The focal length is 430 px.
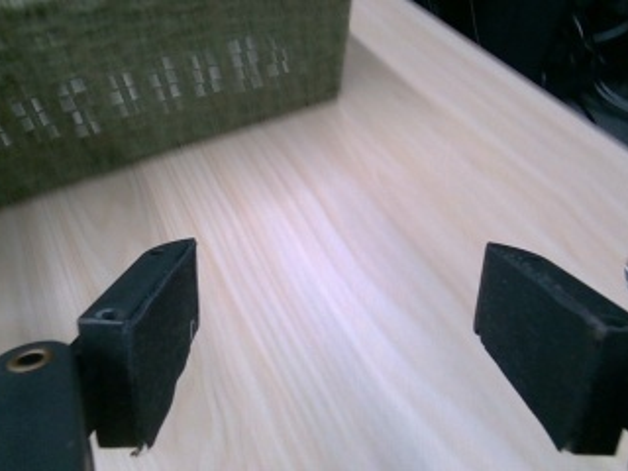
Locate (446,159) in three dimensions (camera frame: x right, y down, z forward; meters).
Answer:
(0.096, -0.055, 0.314)

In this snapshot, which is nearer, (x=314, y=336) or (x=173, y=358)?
(x=173, y=358)

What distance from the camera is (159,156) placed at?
0.308 m

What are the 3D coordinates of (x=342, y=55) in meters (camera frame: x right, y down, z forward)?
(0.021, -0.135, 0.321)

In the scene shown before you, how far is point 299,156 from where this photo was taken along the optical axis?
311 millimetres

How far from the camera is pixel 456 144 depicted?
32.5 centimetres

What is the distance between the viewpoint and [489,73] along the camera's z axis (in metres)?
0.380

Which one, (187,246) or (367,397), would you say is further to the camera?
(367,397)

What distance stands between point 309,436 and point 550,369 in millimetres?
147

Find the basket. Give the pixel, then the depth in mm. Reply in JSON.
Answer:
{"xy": [126, 79], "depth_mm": 250}

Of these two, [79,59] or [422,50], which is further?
[422,50]

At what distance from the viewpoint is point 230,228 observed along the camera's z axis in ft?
0.887

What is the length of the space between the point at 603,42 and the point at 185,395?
1627 mm

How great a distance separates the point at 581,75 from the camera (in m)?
1.379

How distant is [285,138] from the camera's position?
322 mm

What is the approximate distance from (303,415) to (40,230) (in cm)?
20.2

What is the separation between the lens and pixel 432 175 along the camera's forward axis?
303 mm

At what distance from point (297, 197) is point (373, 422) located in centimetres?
14.8
